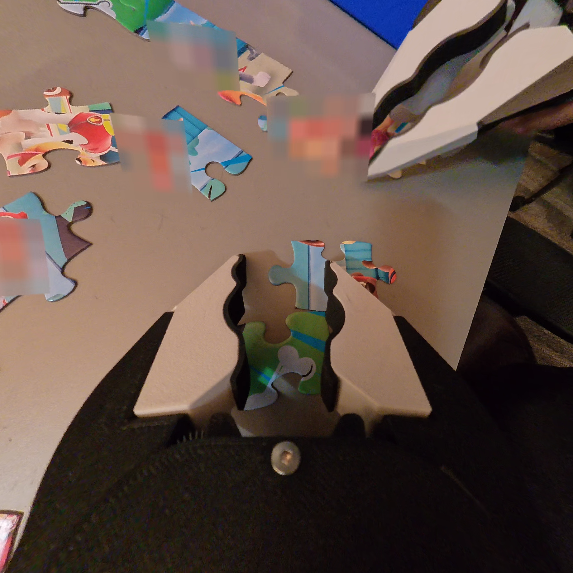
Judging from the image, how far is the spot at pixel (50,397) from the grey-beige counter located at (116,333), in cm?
3.8 centimetres
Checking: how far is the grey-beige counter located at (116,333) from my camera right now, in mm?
131 millimetres
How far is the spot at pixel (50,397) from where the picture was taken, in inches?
4.7 inches
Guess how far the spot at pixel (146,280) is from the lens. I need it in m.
0.140 metres
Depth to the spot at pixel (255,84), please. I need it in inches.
7.3 inches
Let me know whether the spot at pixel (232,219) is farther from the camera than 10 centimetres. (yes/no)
yes
